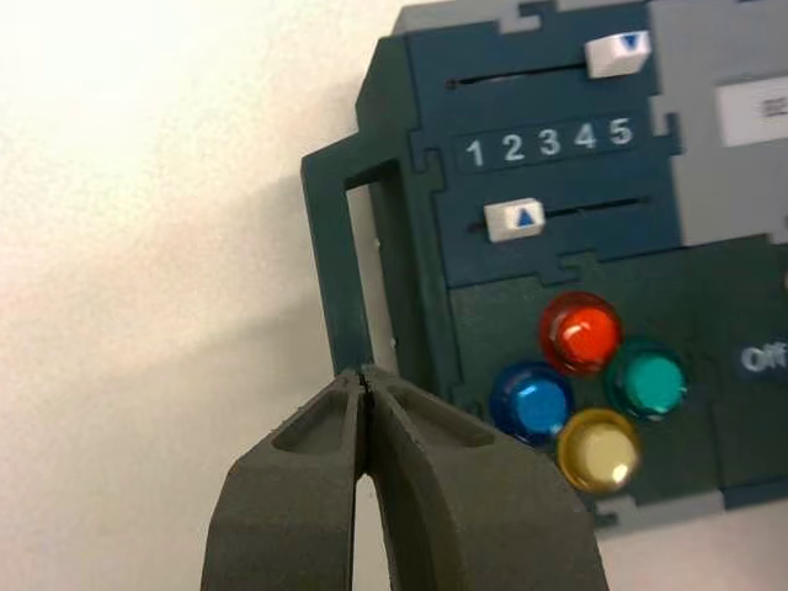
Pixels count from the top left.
Depth of the top switch from the viewer, in cm? Round it. -> 20
